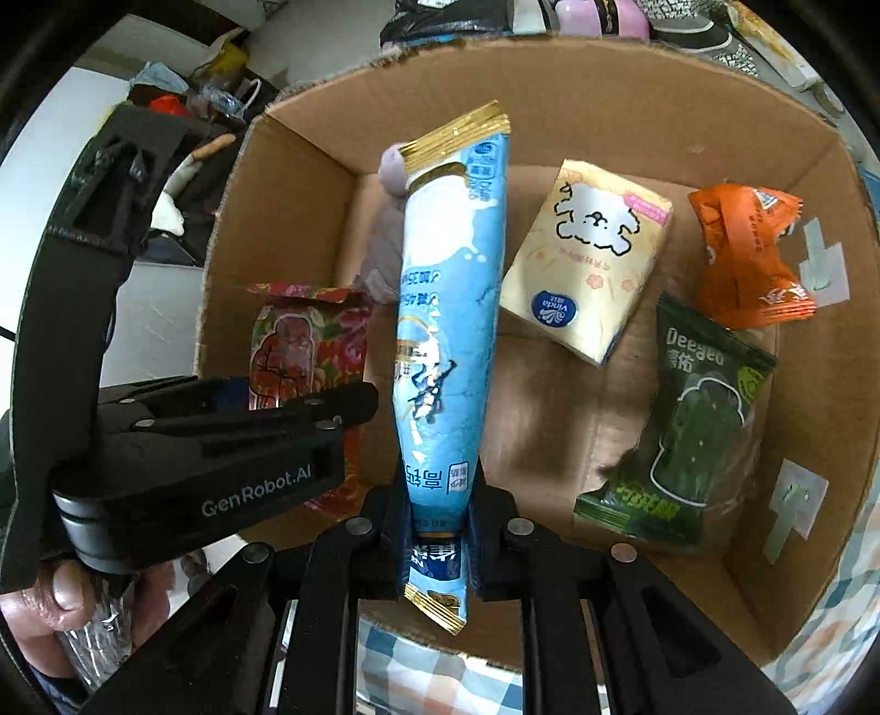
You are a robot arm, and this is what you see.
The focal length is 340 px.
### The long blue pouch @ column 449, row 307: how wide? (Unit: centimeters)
approx. 2.5 cm

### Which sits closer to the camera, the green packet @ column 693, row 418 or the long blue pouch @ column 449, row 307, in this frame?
the long blue pouch

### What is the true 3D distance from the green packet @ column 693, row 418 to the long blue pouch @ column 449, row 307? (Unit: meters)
approx. 0.127 m

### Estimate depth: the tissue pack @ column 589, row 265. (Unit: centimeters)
approx. 14.2 cm

